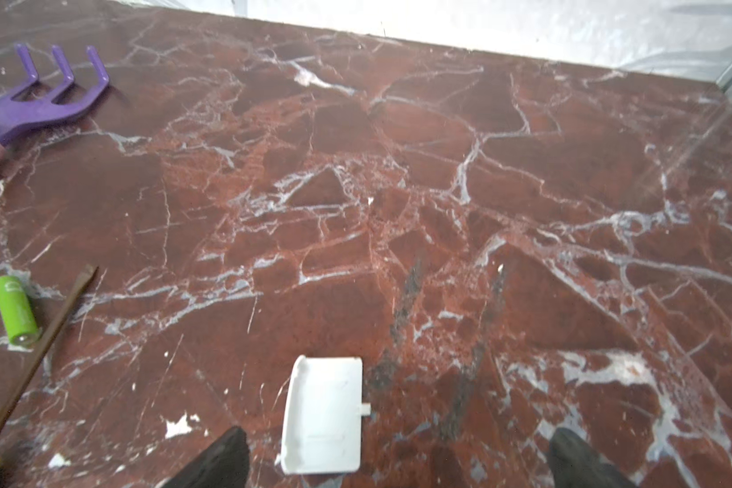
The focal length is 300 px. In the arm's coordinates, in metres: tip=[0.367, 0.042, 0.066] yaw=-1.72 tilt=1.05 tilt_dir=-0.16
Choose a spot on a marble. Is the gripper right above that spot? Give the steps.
Marble: pixel (532, 231)
Where the gripper would land: (387, 456)
Offset right in the picture ≈ 0.103 m
Offset up in the picture ≈ 0.131 m
Picture right, in the arm's axes = (cos(yaw), sin(yaw)) = (cos(-1.72), sin(-1.72)) = (-0.149, -0.989)
Picture up, in the arm's axes = (-sin(yaw), cos(yaw)) = (0.989, -0.149)
Move = offset right × picture right + offset up × picture up = 0.103 × (-0.149, -0.989) + 0.131 × (0.989, -0.149) = (0.114, -0.121) m
New position = tip + move = (0.367, 0.042) + (0.114, -0.121) = (0.481, -0.079) m
Length of the move = √(0.114² + (-0.121)²) = 0.166 m
Lined up (within 0.02 m)? 0.166 ≥ 0.02, so no
